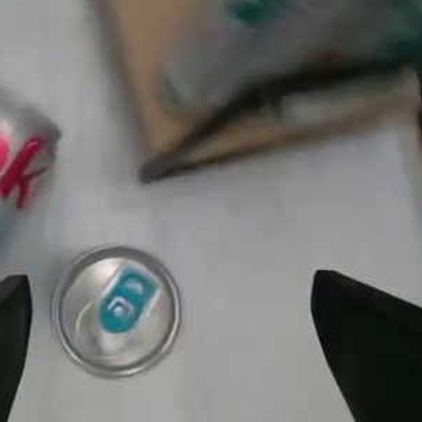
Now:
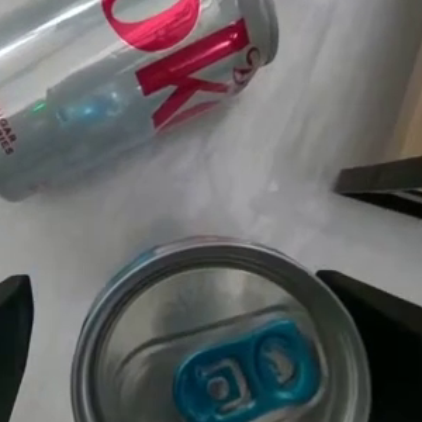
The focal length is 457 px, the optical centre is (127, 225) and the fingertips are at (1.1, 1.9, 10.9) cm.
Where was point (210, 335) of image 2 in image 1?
[103, 291]
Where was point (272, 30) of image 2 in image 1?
[52, 128]
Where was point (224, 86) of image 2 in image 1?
[45, 167]
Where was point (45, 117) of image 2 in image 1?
out of view
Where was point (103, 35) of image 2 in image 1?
out of view
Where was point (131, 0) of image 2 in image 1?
out of view
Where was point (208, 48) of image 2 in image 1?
[24, 156]
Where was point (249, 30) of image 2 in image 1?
[40, 135]
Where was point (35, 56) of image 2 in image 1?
out of view
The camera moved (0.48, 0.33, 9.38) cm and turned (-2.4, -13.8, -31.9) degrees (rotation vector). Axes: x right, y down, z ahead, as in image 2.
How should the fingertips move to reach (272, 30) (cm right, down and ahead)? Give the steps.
Match in image 1: (52, 128)
Lens distortion: small
With the camera's turn undone = (52, 128) rotated by (2.4, 13.8, 31.9) degrees = (226, 113)
Shift in y = 113 - 30 = 83 px
Pixels from centre = 113 - 225 = -112 px
Depth = (focal length * move down - pixels from centre * move ahead) / shift = (457 * 0.33 - (-112) * 9.38) / 83 = (150.81 - (-1050.56)) / 83 = 1201.37 / 83 = 14.5 cm
Right of the camera = (x - centre x) * depth / focal length = (272 - 127) * 14.5 / 457 = 4.6 cm
Down from the camera = (y - centre y) * depth / focal length = (30 - 225) * 14.5 / 457 = -6.2 cm
From the fingertips = (right, down, depth) - fingertips = (4.6, -6.2, 14.5) - (1.1, 1.9, 10.9) = (3.5, -8.1, 3.6) cm
Between the fingers? no
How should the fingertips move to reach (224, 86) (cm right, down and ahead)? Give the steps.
Match in image 1: (45, 167)
Lens distortion: small
With the camera's turn undone = (45, 167) rotated by (2.4, 13.8, 31.9) degrees = (199, 144)
Shift in y = 144 - 86 = 58 px
Pixels from centre = 144 - 225 = -81 px
Depth = (focal length * move down - pixels from centre * move ahead) / shift = (457 * 0.33 - (-81) * 9.38) / 58 = (150.81 - (-759.78)) / 58 = 910.59 / 58 = 15.7 cm
Right of the camera = (x - centre x) * depth / focal length = (224 - 127) * 15.7 / 457 = 3.3 cm
Down from the camera = (y - centre y) * depth / focal length = (86 - 225) * 15.7 / 457 = -4.8 cm
From the fingertips = (right, down, depth) - fingertips = (3.3, -4.8, 15.7) - (1.1, 1.9, 10.9) = (2.2, -6.7, 4.8) cm
Between the fingers? no
